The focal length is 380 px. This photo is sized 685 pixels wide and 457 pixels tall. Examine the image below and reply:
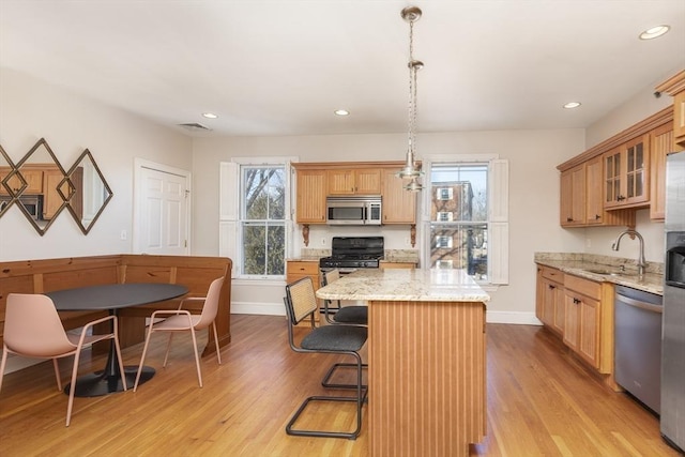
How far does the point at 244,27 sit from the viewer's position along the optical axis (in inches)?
99.8

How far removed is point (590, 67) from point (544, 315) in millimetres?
2785

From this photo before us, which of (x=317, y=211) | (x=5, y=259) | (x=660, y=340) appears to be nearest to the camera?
(x=660, y=340)

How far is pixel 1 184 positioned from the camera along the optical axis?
3.13 m

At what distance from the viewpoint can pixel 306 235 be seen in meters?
5.38

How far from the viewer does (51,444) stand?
2.17 metres

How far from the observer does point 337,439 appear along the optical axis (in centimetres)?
225

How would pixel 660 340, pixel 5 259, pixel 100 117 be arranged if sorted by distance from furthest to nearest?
pixel 100 117 > pixel 5 259 > pixel 660 340

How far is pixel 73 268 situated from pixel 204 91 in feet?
6.94

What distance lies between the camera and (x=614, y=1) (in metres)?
2.20

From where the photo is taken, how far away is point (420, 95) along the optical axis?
3781 millimetres

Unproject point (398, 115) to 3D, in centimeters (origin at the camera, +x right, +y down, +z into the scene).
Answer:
(65, -131, 442)

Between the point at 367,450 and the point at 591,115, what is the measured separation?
4253 millimetres

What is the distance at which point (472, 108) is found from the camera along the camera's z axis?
13.6 ft

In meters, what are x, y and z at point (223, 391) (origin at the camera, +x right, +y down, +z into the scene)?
(-0.91, 1.24, 2.91)

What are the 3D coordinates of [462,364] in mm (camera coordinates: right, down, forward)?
(618, 698, 1964)

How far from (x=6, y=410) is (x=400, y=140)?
4.73m

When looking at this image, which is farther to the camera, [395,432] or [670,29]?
[670,29]

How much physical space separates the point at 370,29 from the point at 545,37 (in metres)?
1.20

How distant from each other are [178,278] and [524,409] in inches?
134

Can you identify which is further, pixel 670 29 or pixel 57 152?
pixel 57 152

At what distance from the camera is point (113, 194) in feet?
13.9

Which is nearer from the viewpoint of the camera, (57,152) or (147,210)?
(57,152)
